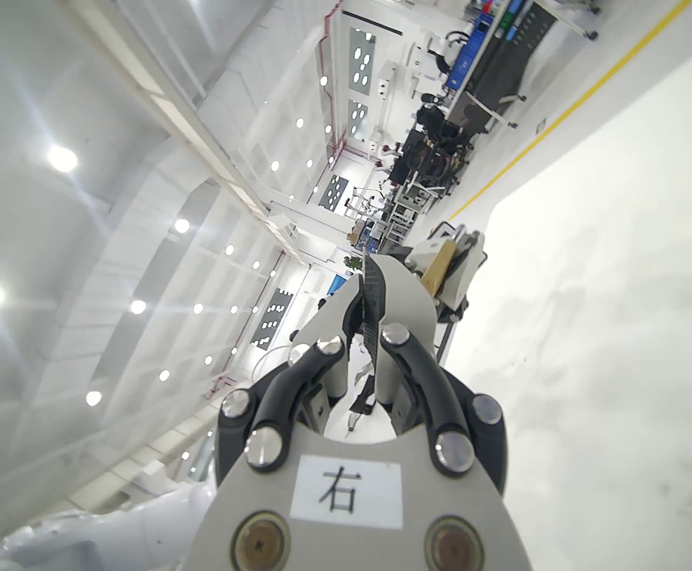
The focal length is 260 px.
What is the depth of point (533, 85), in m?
2.71
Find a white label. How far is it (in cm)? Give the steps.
Position in the image: (335, 490)
Edges: (295, 487), (402, 497)
Size in pixels = sqrt((402 - 295)^2 + (497 - 487)^2) = 107 px
Real size ≈ 2.1 cm
Depth = focal length * real size / size in pixels = 260 * 2.1 / 107 = 5.1 cm
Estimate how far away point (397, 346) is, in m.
0.08
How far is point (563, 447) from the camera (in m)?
0.23
